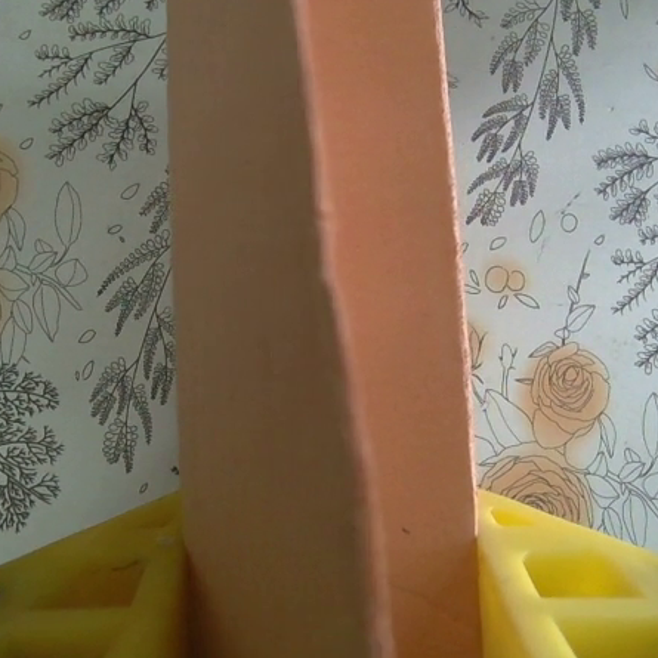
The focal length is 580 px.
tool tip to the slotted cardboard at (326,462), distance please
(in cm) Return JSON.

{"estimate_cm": 3.6}

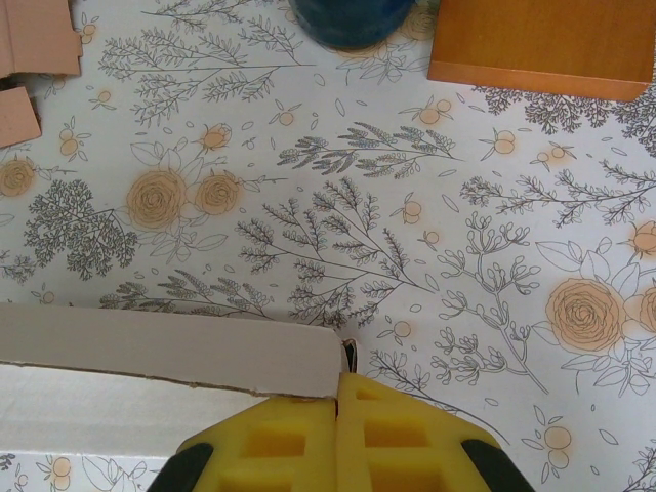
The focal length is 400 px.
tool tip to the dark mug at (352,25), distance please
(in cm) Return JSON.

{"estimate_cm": 21.9}

